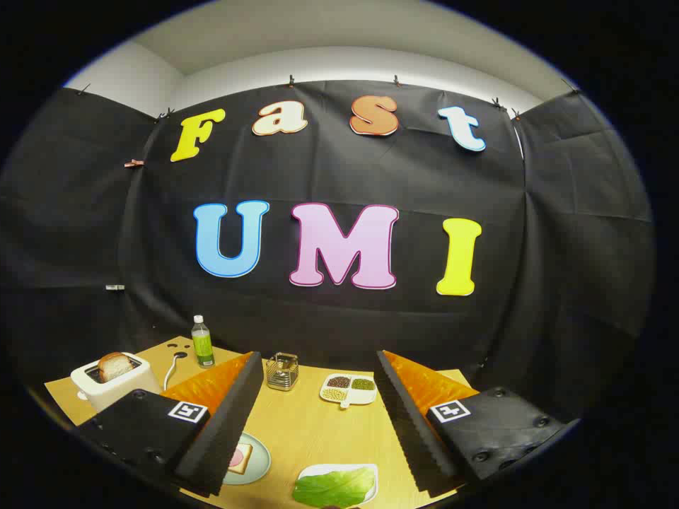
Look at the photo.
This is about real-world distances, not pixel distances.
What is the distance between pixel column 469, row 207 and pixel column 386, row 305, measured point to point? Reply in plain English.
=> My estimate is 20.7 inches.
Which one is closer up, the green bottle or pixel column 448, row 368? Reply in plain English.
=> That's the green bottle.
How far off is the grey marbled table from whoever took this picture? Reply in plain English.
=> No grey marbled table in view, so I can't say.
